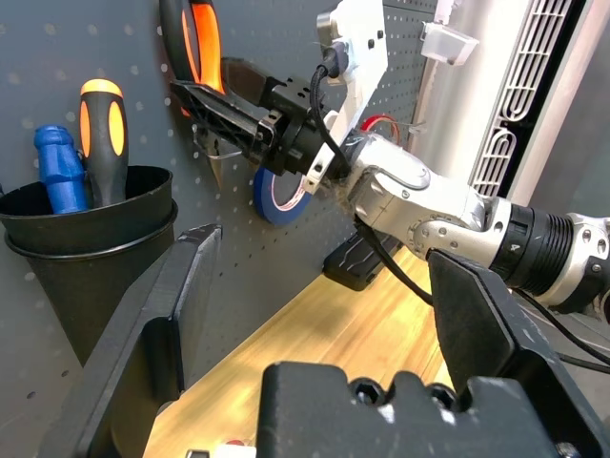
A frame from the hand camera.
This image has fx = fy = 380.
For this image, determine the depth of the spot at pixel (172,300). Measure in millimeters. I'd say 87 millimeters.
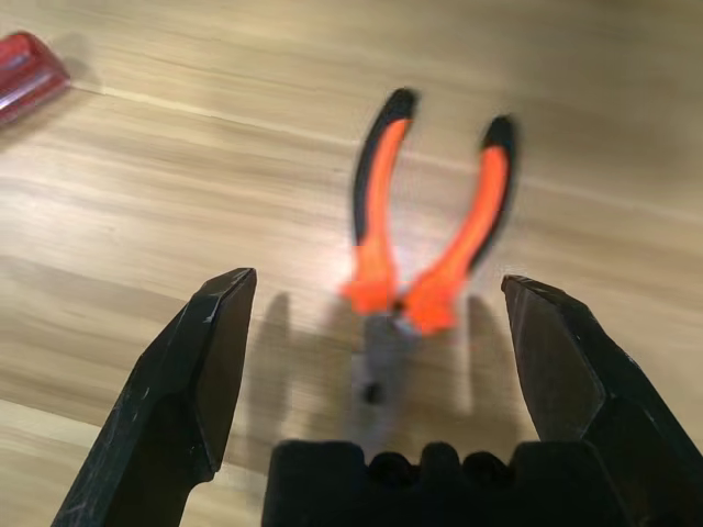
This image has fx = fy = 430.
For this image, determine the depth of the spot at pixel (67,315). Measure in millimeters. I'd say 176 millimeters.
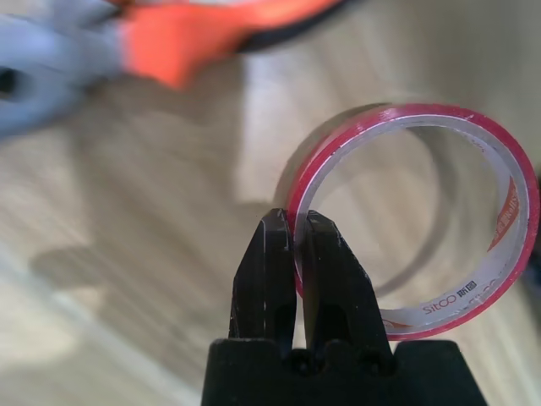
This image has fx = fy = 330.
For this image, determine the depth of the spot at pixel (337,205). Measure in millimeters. I'd say 133 millimeters.
